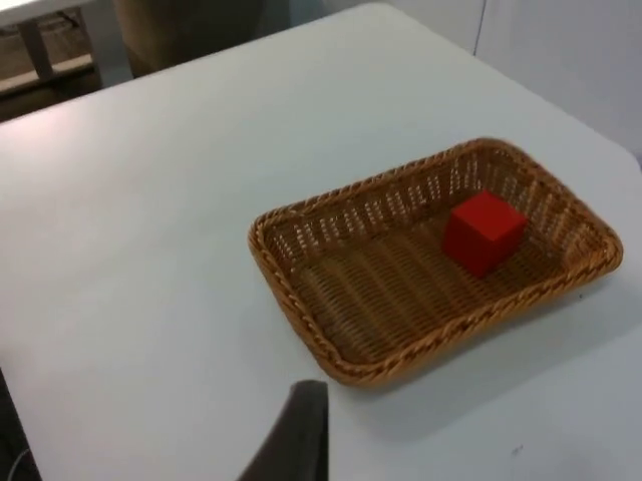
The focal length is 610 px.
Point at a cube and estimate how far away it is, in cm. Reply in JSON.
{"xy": [485, 231], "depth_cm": 53.6}
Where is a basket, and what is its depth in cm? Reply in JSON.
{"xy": [290, 300], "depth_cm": 49.2}
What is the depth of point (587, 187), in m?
0.683
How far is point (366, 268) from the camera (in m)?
0.580
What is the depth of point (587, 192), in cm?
67.6
